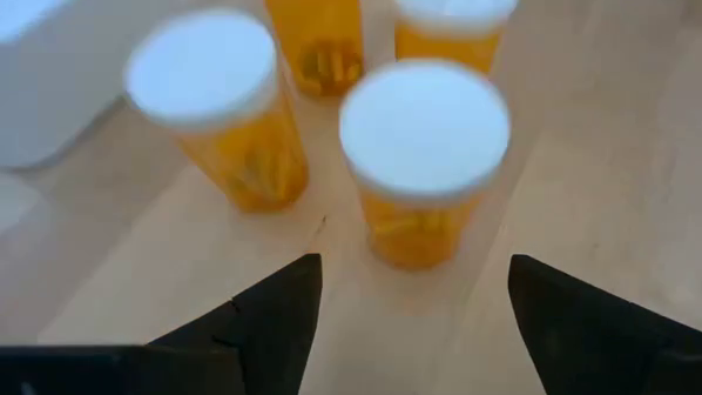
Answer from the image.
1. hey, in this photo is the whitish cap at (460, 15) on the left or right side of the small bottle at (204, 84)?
right
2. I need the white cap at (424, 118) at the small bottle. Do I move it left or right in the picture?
left
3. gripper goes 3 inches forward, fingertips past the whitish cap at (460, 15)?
yes
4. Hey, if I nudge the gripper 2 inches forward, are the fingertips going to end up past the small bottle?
yes
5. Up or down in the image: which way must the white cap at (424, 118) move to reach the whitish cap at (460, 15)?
up
